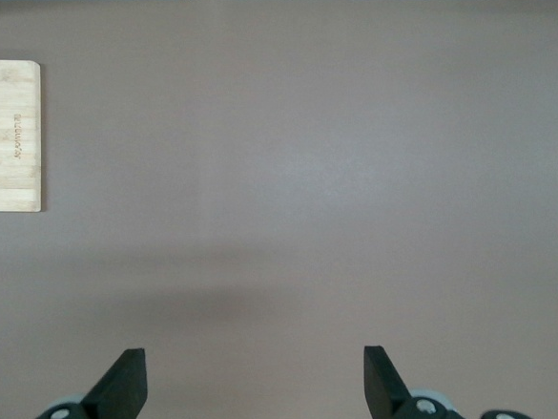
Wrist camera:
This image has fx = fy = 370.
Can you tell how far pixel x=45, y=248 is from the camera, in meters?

0.605 m

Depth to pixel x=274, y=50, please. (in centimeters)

60.9 cm

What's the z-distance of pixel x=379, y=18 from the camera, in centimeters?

61.1 cm

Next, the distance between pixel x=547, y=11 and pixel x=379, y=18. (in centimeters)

28.0 cm

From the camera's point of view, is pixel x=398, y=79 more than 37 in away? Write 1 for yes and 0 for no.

0

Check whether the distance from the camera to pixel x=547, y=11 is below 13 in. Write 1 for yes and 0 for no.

0

